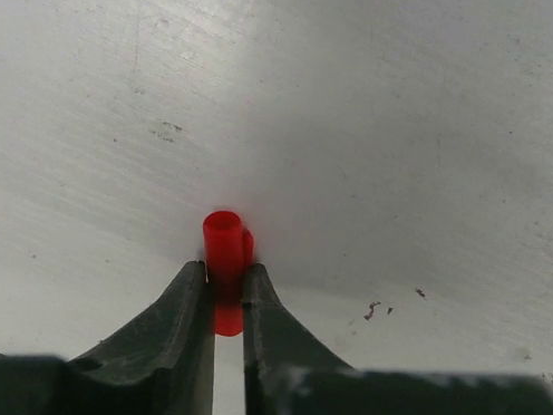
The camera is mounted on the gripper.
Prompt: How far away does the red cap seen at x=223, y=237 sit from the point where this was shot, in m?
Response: ~0.134 m.

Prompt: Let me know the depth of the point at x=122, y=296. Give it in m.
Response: ~0.166 m.

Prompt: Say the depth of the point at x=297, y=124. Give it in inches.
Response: ~4.8 in.

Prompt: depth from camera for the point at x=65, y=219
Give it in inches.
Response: ~5.9 in.

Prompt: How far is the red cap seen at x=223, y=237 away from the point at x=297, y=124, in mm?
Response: ~37 mm.

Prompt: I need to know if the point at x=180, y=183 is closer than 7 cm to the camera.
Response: No.

